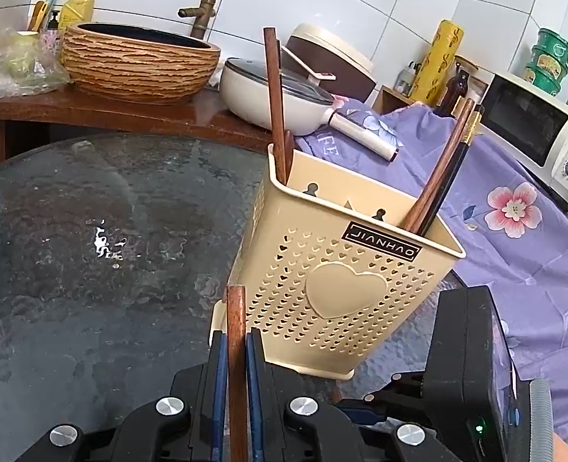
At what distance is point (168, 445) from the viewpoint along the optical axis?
0.206 ft

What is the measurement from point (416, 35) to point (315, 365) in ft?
4.470

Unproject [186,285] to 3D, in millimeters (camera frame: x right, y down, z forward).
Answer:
(-90, 51, 310)

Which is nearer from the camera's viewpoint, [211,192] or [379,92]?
[211,192]

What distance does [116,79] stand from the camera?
1.921 feet

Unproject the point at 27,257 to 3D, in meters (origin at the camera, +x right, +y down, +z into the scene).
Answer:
(-0.232, 0.021, 0.251)

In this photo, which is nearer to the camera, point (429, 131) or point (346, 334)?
point (346, 334)

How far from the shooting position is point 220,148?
0.613m

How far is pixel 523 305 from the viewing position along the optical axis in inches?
24.06

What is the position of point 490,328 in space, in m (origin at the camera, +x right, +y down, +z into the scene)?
(0.093, 0.040, 0.129)

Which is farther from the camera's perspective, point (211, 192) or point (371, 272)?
point (211, 192)

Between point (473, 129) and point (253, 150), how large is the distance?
0.471 m

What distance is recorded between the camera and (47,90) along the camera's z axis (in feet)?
1.828

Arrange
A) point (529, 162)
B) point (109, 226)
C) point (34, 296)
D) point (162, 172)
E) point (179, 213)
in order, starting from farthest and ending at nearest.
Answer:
1. point (529, 162)
2. point (162, 172)
3. point (179, 213)
4. point (109, 226)
5. point (34, 296)

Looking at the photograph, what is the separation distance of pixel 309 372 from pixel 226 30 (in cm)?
104.1

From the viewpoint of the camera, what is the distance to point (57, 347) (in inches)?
7.95

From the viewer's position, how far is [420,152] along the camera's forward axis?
975 millimetres

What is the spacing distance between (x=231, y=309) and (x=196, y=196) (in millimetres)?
346

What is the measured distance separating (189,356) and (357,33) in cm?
123.0

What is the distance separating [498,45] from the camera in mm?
959

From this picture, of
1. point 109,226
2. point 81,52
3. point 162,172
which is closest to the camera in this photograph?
point 109,226

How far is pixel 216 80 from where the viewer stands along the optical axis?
973 millimetres

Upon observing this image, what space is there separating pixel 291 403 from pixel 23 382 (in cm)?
20.7
